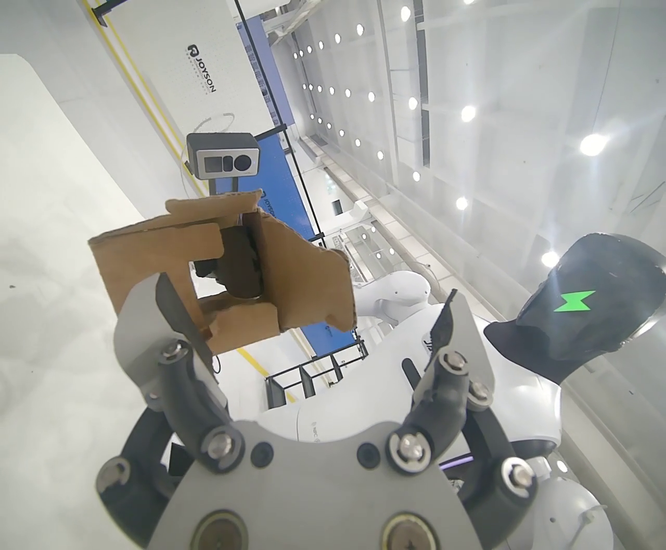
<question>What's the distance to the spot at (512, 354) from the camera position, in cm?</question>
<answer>40.0</answer>
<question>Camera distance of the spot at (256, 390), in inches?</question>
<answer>89.1</answer>
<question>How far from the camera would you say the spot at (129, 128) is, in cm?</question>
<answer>188.7</answer>
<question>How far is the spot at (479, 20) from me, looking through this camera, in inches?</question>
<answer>110.1</answer>
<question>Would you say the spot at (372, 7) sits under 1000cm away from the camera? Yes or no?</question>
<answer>Yes</answer>
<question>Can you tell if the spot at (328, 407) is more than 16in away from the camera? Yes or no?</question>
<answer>Yes</answer>
